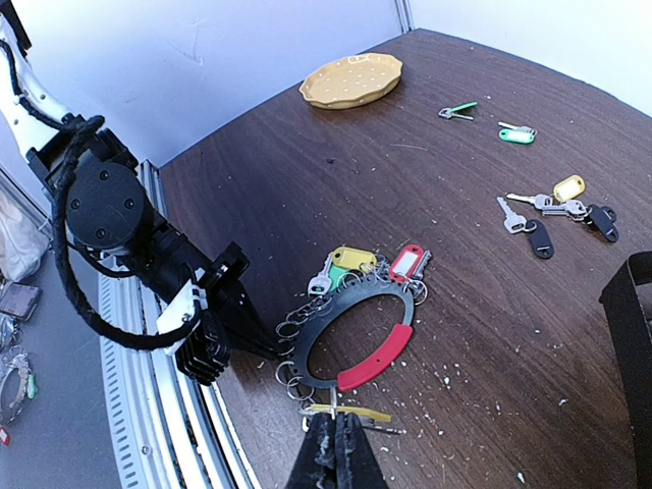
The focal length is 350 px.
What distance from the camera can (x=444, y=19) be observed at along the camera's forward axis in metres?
0.652

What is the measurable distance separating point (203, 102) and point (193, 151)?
0.128m

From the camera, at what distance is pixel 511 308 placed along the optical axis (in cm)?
27.8

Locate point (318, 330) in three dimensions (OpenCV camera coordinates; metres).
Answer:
(-0.012, 0.085, 0.323)

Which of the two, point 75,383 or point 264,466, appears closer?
point 264,466

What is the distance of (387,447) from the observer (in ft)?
0.786

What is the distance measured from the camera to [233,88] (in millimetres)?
694

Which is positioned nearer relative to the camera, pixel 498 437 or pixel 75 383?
pixel 498 437

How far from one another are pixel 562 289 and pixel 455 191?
16.7cm

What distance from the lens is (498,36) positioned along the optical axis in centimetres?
55.4

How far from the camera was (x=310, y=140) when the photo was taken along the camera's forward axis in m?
0.531

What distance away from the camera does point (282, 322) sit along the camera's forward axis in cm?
34.2

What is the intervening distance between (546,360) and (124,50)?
81.1 centimetres

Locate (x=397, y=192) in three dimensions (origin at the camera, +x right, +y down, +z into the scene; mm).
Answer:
(80, -59, 405)

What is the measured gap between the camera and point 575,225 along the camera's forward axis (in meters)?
0.303

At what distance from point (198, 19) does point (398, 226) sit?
0.584 metres

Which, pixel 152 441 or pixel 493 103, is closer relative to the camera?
pixel 152 441
